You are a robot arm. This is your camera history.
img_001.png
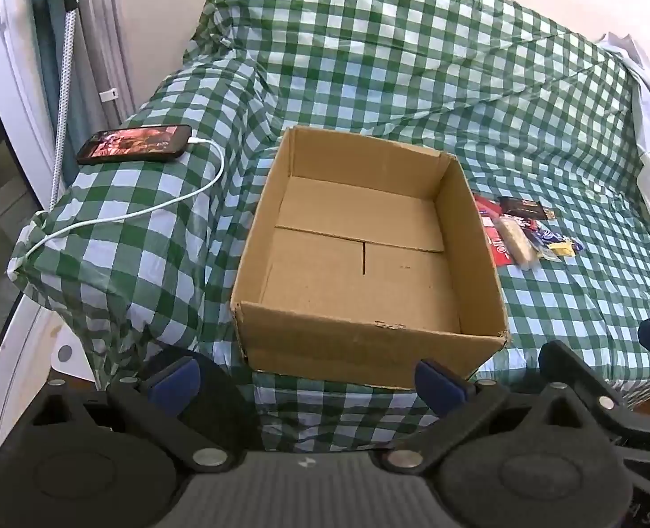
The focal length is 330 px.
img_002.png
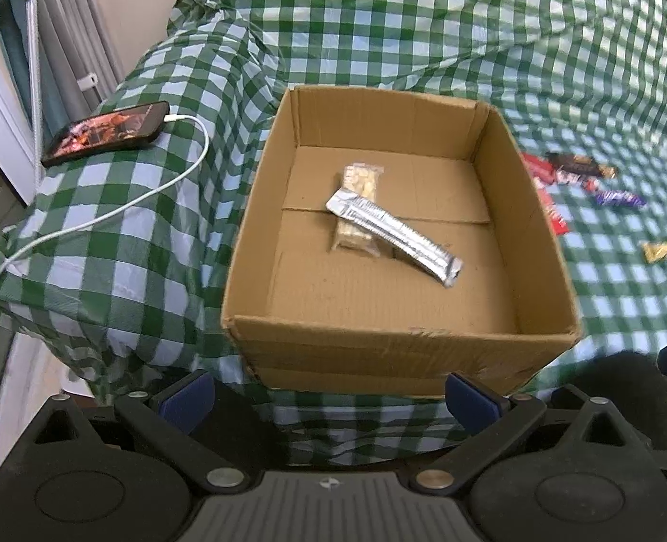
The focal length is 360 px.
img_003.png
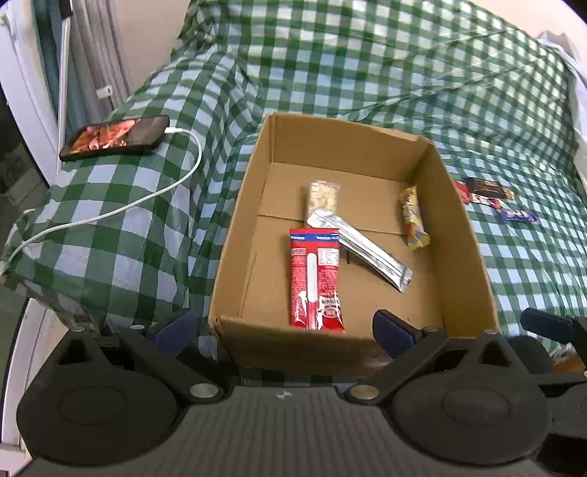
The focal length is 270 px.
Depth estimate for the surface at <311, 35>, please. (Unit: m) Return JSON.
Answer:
{"result_m": 0.516}
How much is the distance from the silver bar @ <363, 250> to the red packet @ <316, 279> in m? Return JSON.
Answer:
{"result_m": 0.078}
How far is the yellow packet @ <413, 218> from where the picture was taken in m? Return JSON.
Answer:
{"result_m": 0.376}
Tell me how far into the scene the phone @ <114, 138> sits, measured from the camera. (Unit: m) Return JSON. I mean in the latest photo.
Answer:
{"result_m": 0.282}
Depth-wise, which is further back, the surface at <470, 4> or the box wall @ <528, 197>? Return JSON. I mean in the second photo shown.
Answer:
{"result": "surface at <470, 4>"}
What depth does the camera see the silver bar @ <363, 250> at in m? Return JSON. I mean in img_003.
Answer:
{"result_m": 0.345}
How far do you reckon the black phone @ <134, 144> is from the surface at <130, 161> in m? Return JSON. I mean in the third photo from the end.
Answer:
{"result_m": 0.029}
